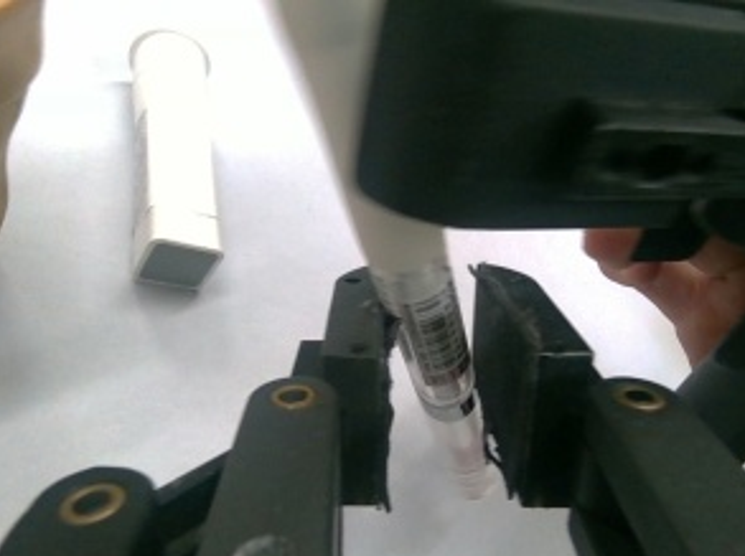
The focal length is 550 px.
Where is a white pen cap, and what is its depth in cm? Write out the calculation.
Pixel: (174, 158)
Edge pixels: (140, 161), (211, 160)
Apparent span = √((211 - 140)² + (161 - 160)²) = 71 px
Real span ≈ 2.0 cm
Depth = focal length × real span / apparent span = 550 × 2.0 / 71 = 15.5 cm
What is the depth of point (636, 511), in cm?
6.3
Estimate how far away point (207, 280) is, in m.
0.17
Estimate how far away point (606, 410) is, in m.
0.07
